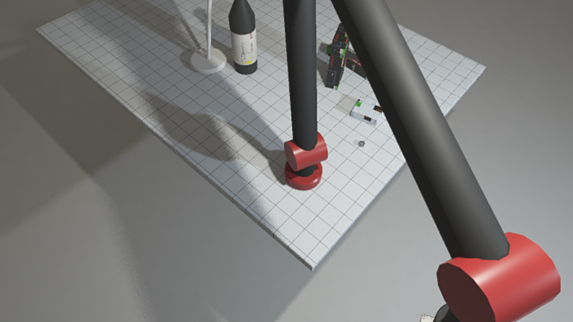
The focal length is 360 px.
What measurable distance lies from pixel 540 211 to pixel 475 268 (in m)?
1.82

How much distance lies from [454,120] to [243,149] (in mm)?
1596

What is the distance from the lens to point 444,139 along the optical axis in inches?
14.90

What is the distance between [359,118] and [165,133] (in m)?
0.56

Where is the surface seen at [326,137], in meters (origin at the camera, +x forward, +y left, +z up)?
(1.030, -0.114, 0.066)

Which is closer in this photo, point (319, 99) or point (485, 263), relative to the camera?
point (485, 263)

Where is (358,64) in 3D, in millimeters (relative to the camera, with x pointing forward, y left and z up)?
(1154, -226, 305)

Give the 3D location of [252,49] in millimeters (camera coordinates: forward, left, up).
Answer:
(1100, 103, 337)

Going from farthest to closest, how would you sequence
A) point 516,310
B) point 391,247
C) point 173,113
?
1. point 391,247
2. point 173,113
3. point 516,310

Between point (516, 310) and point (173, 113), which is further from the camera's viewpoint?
point (173, 113)

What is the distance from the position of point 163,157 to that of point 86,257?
600 millimetres

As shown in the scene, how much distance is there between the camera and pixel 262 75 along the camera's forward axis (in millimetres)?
1169

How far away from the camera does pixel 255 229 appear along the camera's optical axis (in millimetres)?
1717

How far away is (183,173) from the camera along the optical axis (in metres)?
1.88

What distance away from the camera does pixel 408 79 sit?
39.5cm

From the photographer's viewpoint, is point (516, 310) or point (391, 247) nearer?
point (516, 310)

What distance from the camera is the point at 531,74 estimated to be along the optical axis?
2.38 metres

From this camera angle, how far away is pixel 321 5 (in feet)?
4.58

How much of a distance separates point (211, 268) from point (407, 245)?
90.0cm

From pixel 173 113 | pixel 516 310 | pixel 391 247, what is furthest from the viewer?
pixel 391 247

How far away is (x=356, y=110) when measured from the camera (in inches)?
41.56

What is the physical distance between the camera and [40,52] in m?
2.39

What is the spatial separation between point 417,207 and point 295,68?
1343 mm
